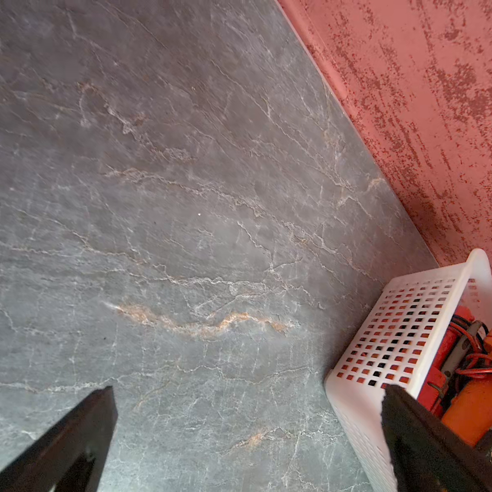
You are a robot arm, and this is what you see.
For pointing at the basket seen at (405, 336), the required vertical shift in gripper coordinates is down.
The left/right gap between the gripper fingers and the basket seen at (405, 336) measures 16 cm to the right.
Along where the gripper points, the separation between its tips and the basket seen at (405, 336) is 15 cm.
